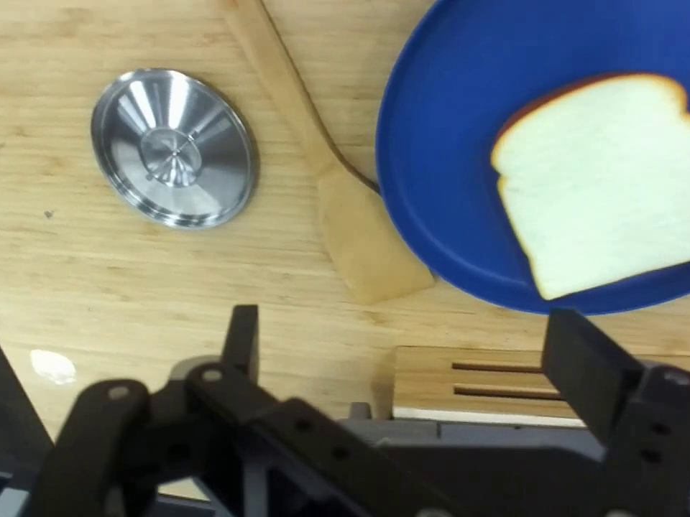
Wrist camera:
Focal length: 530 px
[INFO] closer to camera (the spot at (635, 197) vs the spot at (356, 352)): spot at (635, 197)
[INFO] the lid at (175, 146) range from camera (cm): 36
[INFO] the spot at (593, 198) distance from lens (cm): 32
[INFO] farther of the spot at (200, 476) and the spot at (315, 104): spot at (315, 104)
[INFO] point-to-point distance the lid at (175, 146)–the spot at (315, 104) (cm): 10
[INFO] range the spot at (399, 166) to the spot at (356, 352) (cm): 19
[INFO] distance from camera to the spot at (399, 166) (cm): 35
